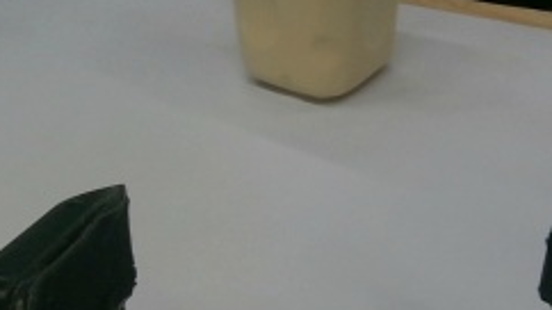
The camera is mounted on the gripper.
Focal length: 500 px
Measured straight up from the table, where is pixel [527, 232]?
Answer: 0 mm
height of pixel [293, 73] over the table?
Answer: 19 mm
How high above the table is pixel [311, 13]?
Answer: 58 mm
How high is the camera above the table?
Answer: 152 mm
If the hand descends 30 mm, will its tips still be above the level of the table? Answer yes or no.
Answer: yes
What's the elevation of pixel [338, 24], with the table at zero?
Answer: 52 mm
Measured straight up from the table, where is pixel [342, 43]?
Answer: 41 mm
